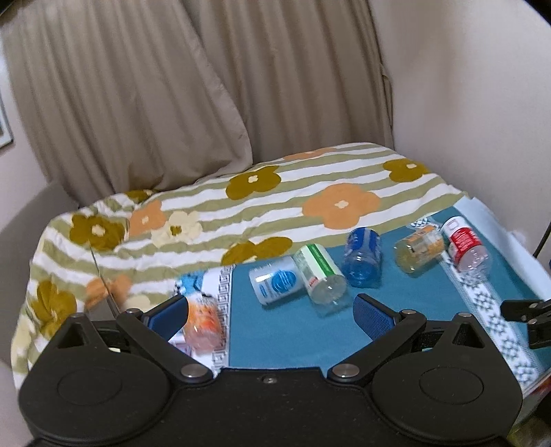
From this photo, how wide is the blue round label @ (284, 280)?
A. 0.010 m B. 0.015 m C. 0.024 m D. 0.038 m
D.
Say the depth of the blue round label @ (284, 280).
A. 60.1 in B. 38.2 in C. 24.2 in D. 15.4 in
D.
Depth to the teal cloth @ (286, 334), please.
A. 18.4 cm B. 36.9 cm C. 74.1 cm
B.
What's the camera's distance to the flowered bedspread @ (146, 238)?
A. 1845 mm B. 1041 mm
B.
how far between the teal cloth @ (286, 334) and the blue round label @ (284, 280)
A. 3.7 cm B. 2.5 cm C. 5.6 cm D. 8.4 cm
D.
